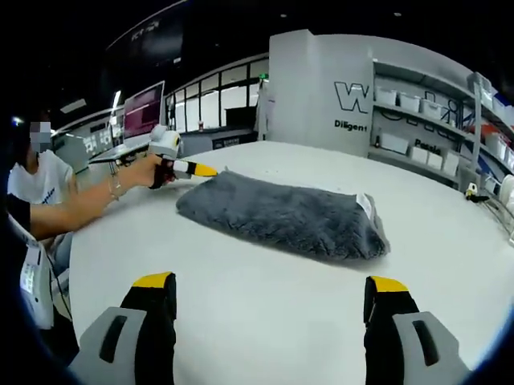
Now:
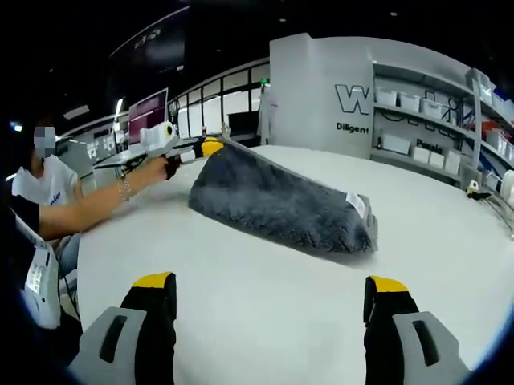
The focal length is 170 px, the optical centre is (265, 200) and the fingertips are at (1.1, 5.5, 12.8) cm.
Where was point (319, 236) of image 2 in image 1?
[333, 243]
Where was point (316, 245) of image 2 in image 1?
[330, 253]
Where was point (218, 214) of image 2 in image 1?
[214, 220]
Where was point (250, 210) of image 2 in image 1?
[252, 216]
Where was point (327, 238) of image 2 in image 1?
[341, 245]
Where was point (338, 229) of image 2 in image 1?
[352, 235]
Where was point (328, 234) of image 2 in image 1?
[343, 241]
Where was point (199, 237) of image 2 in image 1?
[194, 241]
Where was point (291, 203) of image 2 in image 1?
[294, 206]
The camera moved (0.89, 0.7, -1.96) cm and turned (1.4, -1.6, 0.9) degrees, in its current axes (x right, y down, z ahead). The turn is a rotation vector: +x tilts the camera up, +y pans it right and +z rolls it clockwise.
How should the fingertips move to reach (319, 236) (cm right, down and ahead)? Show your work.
In image 1: (333, 243)
Lens distortion: too large to triangulate
Depth by eye ≈ 22.8 cm
Right of the camera ≈ 7.6 cm
Down from the camera ≈ 5.0 cm
Offset = (right, down, depth) - fingertips = (7.6, 5.0, 22.8) - (1.1, 5.5, 12.8) = (6.5, -0.5, 10.0) cm
Is that point where the fingertips would close? no
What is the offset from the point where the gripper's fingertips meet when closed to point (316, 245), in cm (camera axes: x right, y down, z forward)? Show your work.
In image 1: (330, 253)
Lens distortion: too large to triangulate
Depth by eye ≈ 22.8 cm
Right of the camera ≈ 7.1 cm
Down from the camera ≈ 6.3 cm
Offset = (right, down, depth) - fingertips = (7.1, 6.3, 22.8) - (1.1, 5.5, 12.8) = (6.0, 0.8, 10.0) cm
Is that point where the fingertips would close? no
